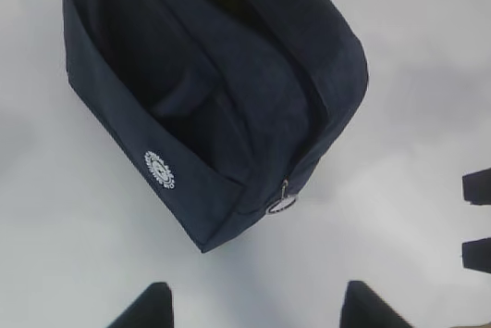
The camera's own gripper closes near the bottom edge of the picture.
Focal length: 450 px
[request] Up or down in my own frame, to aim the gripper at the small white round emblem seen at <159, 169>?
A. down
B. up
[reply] A
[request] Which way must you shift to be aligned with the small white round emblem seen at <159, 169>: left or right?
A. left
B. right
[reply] A
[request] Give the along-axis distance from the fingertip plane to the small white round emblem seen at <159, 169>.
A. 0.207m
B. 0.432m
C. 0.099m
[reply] A
